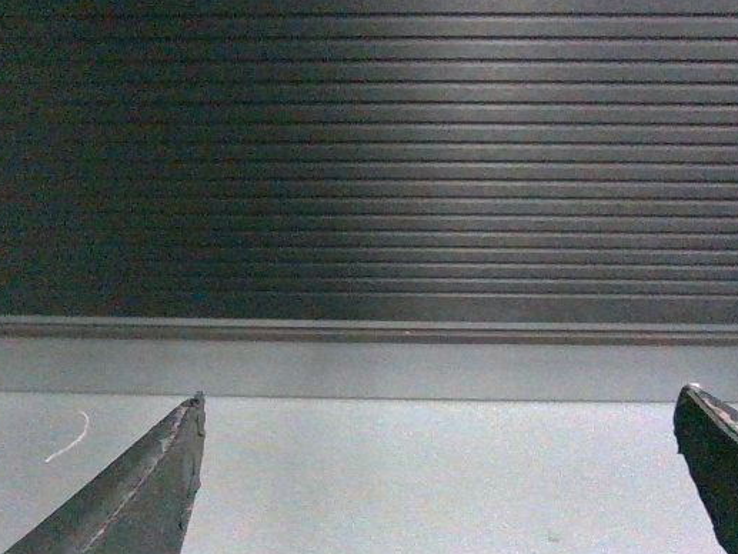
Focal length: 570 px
Tell me the distance between the camera and pixel [541, 526]. Report lengths in mm. Answer: Approximately 723 millimeters.
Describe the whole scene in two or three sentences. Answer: A pale, mostly bare surface fills the lower part of the view, with a dark, horizontally ribbed panel like a shutter behind it. Two dark gripper fingers reach in from the lower left and right edges. A thin, curved white mark or strand lies on the pale surface at the left.
Could you figure out which of the point seen at [370, 129] and pixel [309, 416] is farther away? Answer: Pixel [309, 416].
From the camera, how far is pixel [467, 20] in mm? Answer: Approximately 605 millimeters.
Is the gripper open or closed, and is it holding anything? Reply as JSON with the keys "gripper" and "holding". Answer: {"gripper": "open", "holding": "nothing"}
Please tell me the depth of pixel [90, 110] as seen from the camera. Report lengths in mm. Answer: Approximately 671 millimeters.
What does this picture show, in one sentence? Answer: It shows two gripper fingers spread apart over a nearly empty pale surface, facing a dark panel with horizontal slats.
